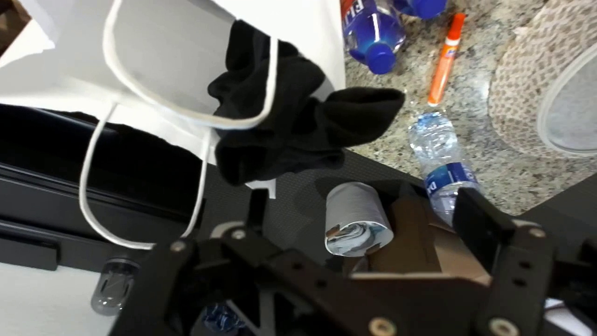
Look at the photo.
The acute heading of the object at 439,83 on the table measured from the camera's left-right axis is 87 degrees.
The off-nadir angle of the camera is 49 degrees.
